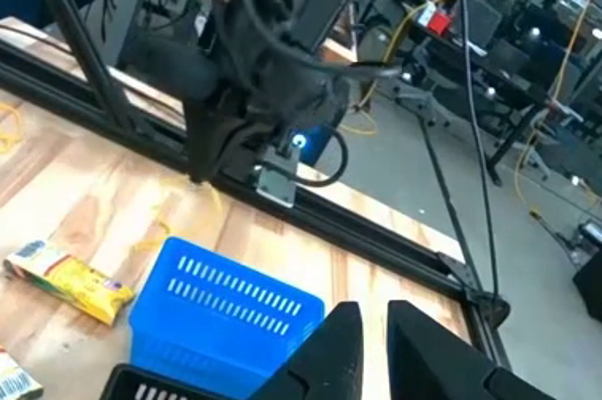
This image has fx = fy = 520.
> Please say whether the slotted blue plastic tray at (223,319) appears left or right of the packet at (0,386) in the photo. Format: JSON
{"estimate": "right"}
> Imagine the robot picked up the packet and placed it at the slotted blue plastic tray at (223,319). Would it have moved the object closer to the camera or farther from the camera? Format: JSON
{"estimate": "farther"}
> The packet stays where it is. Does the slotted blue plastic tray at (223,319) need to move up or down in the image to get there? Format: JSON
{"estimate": "down"}
